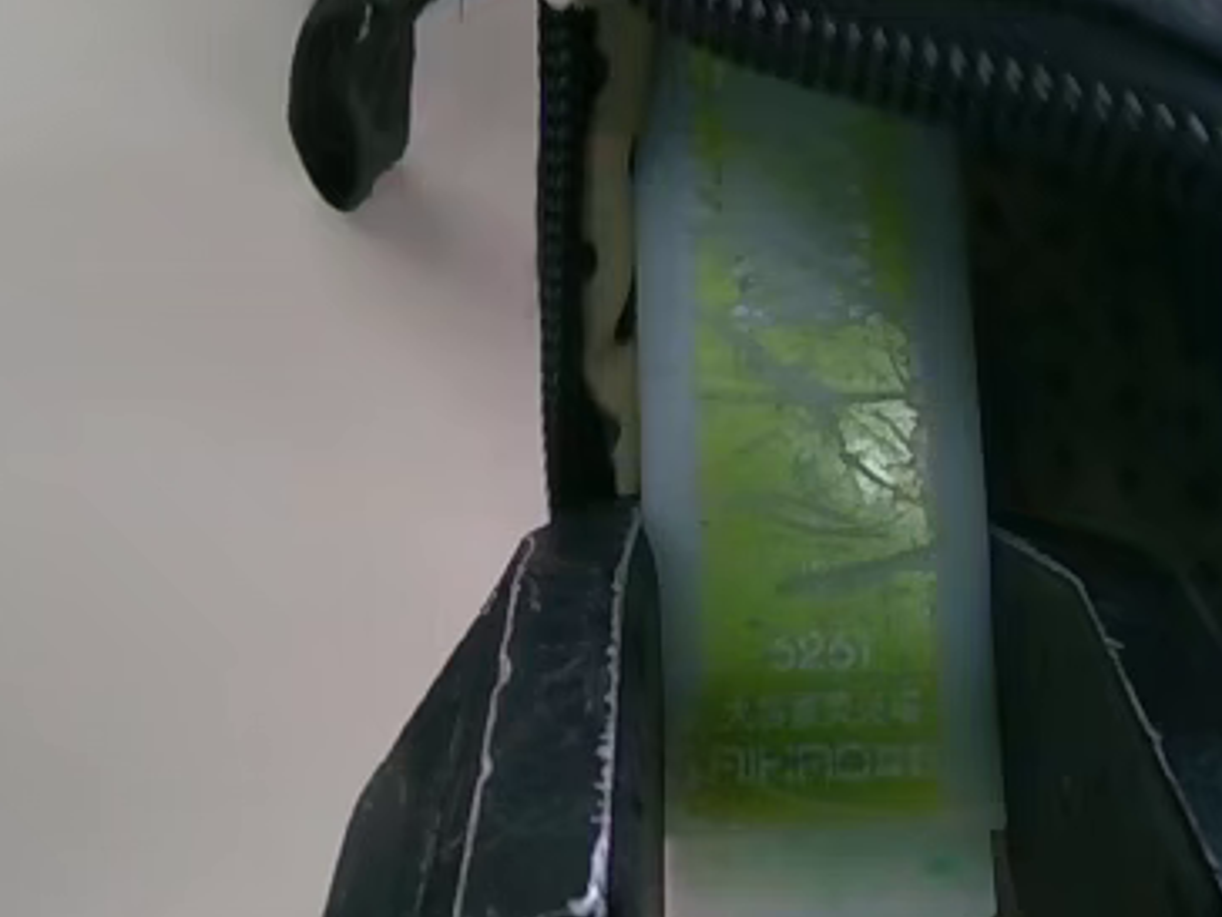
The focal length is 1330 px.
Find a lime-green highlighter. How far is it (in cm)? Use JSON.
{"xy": [807, 485], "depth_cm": 8.8}
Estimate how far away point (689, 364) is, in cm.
9.1
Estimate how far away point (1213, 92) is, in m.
0.073
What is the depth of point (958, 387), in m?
0.089
